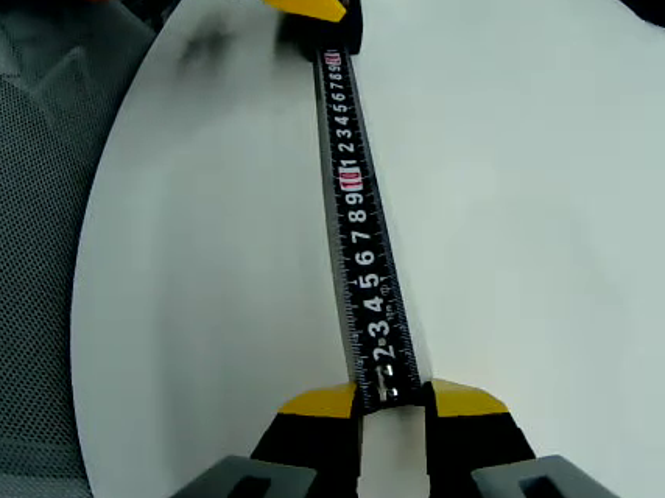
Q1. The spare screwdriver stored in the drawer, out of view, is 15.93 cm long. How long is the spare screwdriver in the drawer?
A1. The spare screwdriver is 15.93 cm long.

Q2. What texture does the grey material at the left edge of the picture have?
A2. It has a fine mesh texture.

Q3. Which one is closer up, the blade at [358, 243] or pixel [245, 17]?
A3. the blade at [358, 243]

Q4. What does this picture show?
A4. A gripper's two jaws are at the end of a measuring tape stretched out across a table with a curved edge.

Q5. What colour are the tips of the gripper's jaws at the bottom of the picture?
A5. Yellow

